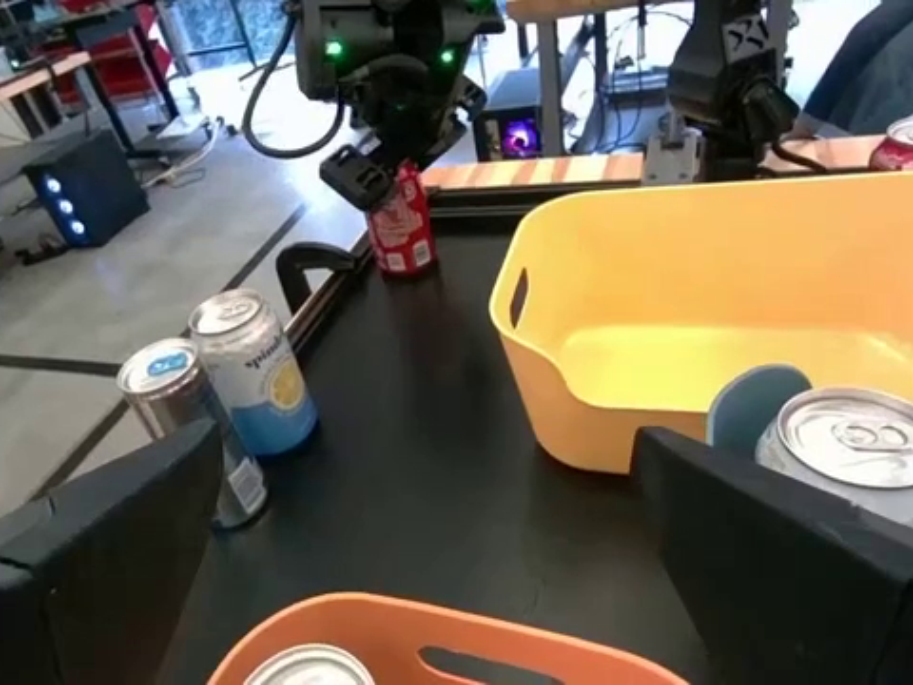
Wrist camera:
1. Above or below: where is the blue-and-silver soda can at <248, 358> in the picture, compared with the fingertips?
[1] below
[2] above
2
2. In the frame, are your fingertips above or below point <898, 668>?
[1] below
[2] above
2
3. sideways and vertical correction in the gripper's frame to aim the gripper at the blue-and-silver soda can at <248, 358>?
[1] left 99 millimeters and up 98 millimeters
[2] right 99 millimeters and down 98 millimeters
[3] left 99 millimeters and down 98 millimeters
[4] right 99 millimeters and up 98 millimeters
3
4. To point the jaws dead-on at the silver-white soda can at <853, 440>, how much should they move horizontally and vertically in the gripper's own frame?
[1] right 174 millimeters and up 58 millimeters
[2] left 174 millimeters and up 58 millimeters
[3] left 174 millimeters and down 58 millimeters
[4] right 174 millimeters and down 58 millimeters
4
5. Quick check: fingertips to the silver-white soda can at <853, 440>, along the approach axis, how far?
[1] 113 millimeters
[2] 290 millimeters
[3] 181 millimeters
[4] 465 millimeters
1
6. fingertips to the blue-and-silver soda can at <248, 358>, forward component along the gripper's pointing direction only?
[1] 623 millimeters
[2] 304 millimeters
2
